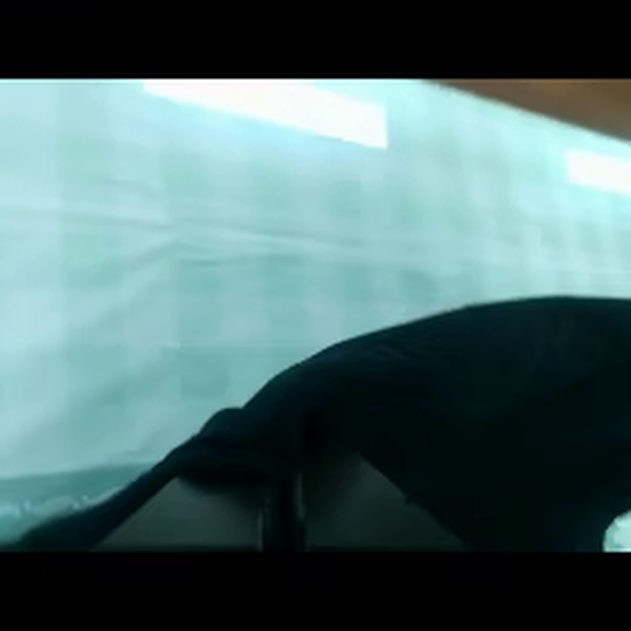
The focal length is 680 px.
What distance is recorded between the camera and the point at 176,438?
0.473 metres

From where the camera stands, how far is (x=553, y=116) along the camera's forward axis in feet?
2.903

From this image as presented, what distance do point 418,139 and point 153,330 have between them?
1.275 feet

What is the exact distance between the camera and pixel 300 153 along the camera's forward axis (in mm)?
621

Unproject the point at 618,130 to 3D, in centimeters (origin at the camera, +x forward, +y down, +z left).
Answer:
(97.3, -28.2, -46.6)

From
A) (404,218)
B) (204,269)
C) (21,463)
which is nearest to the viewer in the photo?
(21,463)

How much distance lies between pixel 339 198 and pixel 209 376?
0.229m

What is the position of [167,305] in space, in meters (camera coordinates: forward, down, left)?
(0.499, -0.016, 0.093)

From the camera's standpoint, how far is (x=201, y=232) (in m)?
0.536

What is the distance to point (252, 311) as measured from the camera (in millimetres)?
540

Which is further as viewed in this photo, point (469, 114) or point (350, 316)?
point (469, 114)

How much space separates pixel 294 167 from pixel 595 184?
49.8cm

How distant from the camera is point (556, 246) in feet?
2.668

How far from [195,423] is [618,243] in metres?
0.670

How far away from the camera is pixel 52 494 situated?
16.36 inches

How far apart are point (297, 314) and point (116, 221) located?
16.3 centimetres

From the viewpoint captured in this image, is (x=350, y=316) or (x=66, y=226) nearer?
(x=66, y=226)

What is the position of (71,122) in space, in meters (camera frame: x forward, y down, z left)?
(0.501, -0.152, 0.165)

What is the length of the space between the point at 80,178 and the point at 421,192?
356 mm

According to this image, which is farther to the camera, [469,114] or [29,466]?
[469,114]

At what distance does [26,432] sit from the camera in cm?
41.8

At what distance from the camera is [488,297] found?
0.715 metres

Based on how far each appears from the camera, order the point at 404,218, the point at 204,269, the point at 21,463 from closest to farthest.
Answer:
the point at 21,463, the point at 204,269, the point at 404,218
